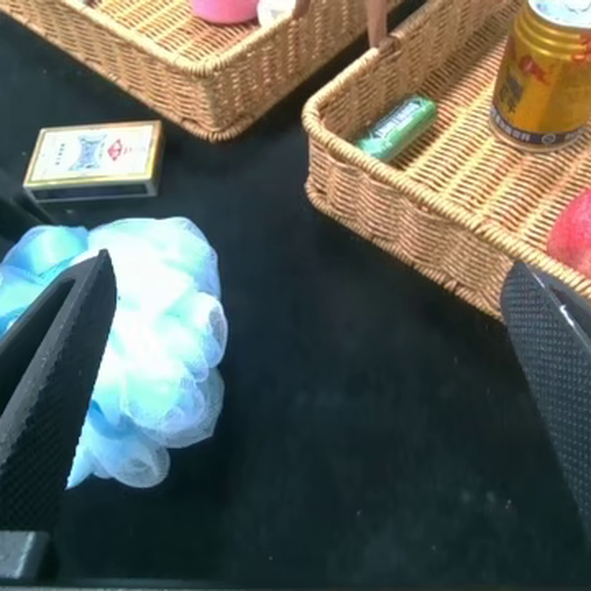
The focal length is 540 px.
less depth (the small card box vs the pouf): pouf
